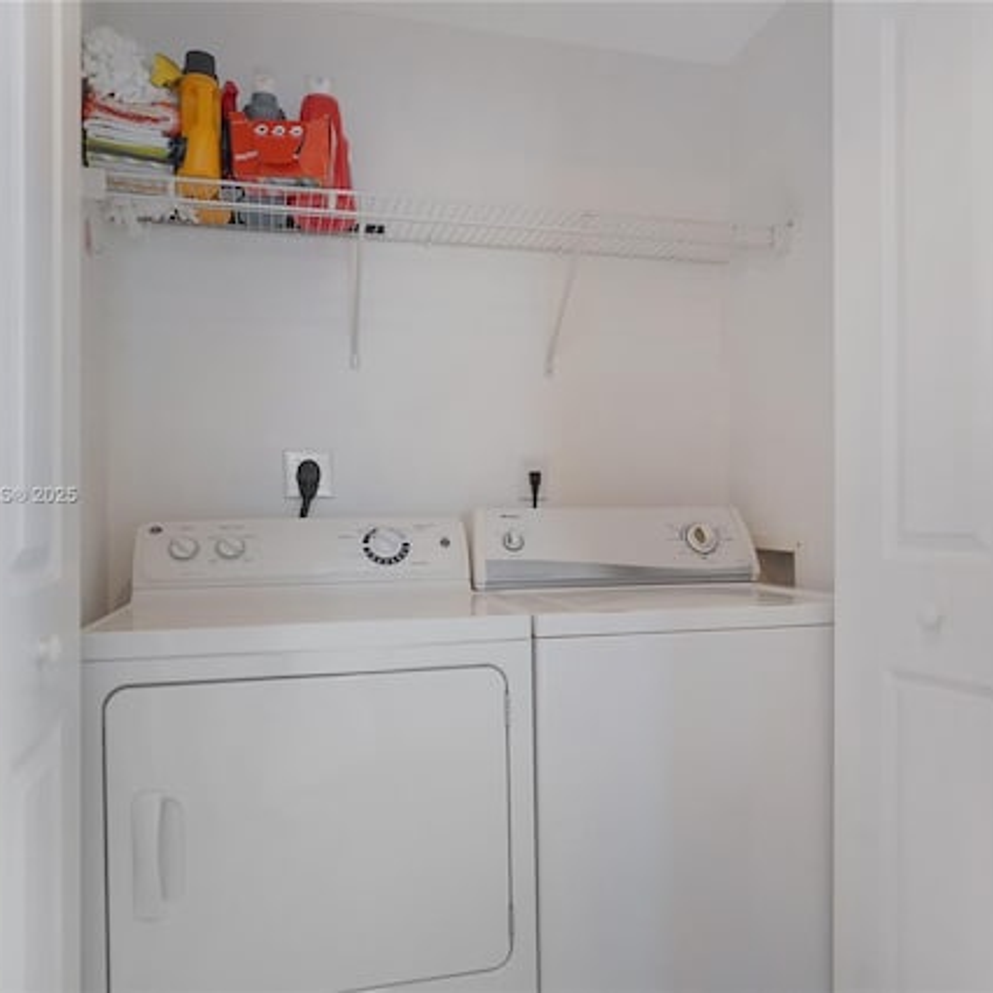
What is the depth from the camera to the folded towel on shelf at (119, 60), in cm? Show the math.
Edge pixels: (83, 32), (167, 99)
Real size across the line of sight ~ 21.5 cm
Size in pixels = sqrt((167 - 83)**2 + (99 - 32)**2) = 107 px
Focal length ~ 800 px
Distance = focal length * real size / size in pixels = 800 * 21.5 / 107 = 160.7 cm
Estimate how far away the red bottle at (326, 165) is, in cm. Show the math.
Edge pixels: (323, 79), (323, 232)
Real size across the line of sight ~ 35.9 cm
Size in pixels = 232 - 79 = 153 px
Distance = focal length * real size / size in pixels = 800 * 35.9 / 153 = 187.7 cm
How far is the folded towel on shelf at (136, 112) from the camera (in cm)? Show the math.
Edge pixels: (82, 106), (178, 120)
Real size across the line of sight ~ 20.2 cm
Size in pixels = sqrt((178 - 82)**2 + (120 - 106)**2) = 97 px
Distance = focal length * real size / size in pixels = 800 * 20.2 / 97 = 166.6 cm
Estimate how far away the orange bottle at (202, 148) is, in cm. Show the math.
Edge pixels: (196, 49), (204, 224)
Real size across the line of sight ~ 37.7 cm
Size in pixels = sqrt((204 - 196)**2 + (224 - 49)**2) = 175 px
Distance = focal length * real size / size in pixels = 800 * 37.7 / 175 = 172.3 cm
